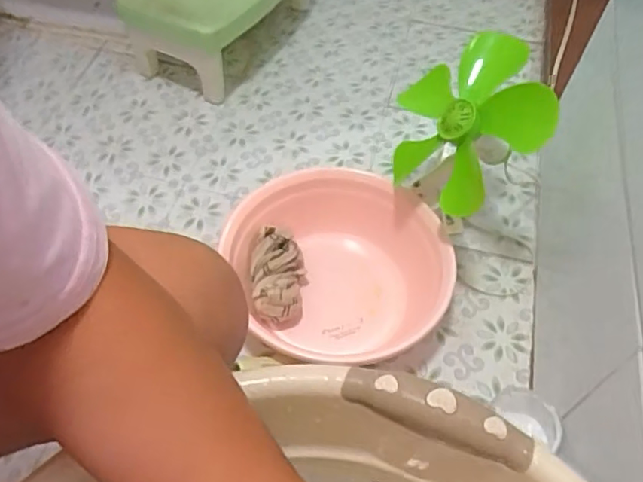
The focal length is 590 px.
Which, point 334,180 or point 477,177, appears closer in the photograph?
point 477,177

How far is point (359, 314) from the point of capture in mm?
920

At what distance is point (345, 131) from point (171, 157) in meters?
0.326

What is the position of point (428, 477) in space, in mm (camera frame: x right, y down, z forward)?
(72, 159, 399)

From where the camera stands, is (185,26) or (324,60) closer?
(185,26)

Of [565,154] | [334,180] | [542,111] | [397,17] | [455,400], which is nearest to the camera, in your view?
[455,400]

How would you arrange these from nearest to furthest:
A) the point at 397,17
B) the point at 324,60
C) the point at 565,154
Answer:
1. the point at 565,154
2. the point at 324,60
3. the point at 397,17

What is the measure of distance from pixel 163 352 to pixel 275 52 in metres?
1.124

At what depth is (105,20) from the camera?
127.3 cm

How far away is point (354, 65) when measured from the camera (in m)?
1.234

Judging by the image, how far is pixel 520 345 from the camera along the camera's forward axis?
86.3 cm

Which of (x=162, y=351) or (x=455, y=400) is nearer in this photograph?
(x=162, y=351)

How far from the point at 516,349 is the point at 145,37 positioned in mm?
907

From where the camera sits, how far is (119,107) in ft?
3.882

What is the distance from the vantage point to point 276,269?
0.855 metres

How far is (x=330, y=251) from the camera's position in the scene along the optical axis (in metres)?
0.960

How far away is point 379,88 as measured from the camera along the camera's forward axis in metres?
1.195

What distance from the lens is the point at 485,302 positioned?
0.906 meters

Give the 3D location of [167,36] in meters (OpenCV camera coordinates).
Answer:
(-0.294, -0.390, 1.136)

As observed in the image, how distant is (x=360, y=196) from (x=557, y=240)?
335 mm

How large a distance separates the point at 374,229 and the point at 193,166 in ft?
1.178

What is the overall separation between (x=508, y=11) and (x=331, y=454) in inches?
47.52

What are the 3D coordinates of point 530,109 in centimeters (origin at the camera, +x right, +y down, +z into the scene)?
(24.9, -15.7, 71.0)
